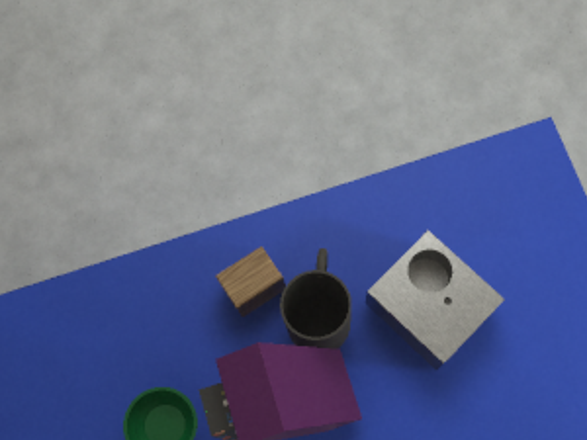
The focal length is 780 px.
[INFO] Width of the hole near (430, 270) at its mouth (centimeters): 5
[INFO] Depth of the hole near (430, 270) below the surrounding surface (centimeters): 4
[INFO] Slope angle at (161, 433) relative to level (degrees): 1
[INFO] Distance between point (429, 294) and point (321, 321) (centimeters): 14
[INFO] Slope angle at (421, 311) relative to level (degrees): 0
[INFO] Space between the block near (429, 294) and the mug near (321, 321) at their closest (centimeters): 2
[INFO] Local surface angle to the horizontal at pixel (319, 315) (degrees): 0
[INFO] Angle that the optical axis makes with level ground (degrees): 71
